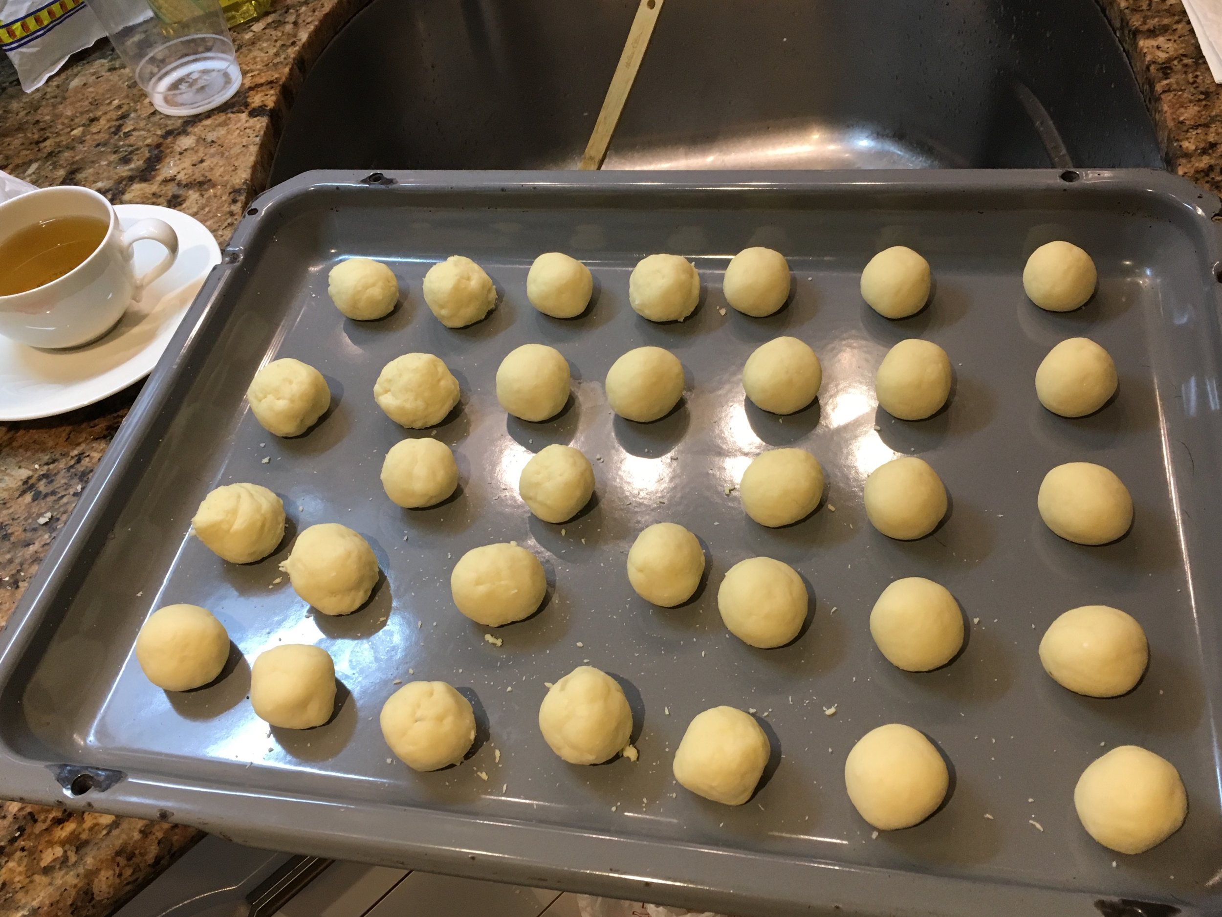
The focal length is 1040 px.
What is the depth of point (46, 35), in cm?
68.2
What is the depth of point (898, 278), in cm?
48.2
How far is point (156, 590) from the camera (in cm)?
47.4
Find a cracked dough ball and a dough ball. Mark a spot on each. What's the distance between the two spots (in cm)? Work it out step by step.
Cracked dough ball: at (1130, 800), depth ~ 35.6 cm
Dough ball: at (895, 776), depth ~ 36.9 cm
Difference across the image ~ 7.7 cm
Depth difference = 36.9 - 35.6 = 1.3 cm
Distance = sqrt(difference across the image**2 + depth difference**2) = sqrt(7.7**2 + 1.3**2) = 7.8 cm
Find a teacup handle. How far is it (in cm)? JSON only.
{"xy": [157, 236], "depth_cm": 51.2}
